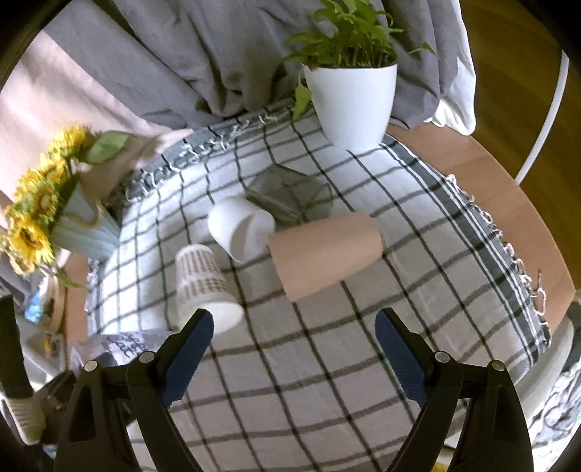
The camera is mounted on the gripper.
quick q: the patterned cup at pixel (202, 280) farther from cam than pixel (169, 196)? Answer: no
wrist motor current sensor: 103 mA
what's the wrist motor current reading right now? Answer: the wrist motor current reads 103 mA.
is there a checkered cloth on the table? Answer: yes, there is
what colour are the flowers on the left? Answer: the flowers are yellow.
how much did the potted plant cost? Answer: i can't tell the plant's price from a photo.
